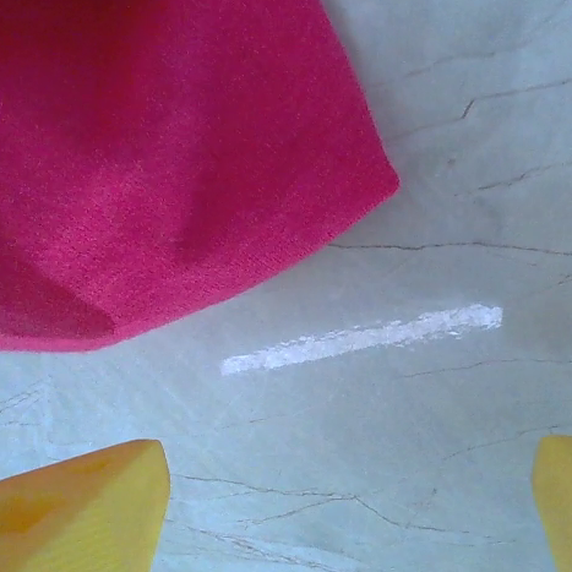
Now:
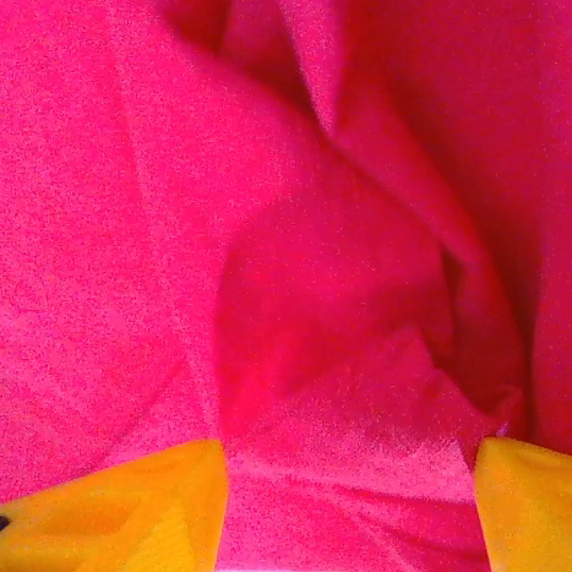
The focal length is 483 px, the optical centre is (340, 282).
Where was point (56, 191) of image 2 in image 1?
out of view
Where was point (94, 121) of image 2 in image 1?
out of view
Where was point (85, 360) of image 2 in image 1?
out of view
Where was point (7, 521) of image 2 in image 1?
on the gripper
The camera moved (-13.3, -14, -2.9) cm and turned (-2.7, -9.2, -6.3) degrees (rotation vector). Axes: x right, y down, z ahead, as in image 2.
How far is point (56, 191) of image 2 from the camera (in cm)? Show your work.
In image 1: out of view, so can't triangulate
Depth by eye: about 16.3 cm
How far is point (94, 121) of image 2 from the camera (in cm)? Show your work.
In image 1: out of view, so can't triangulate
Depth by eye: about 14.3 cm
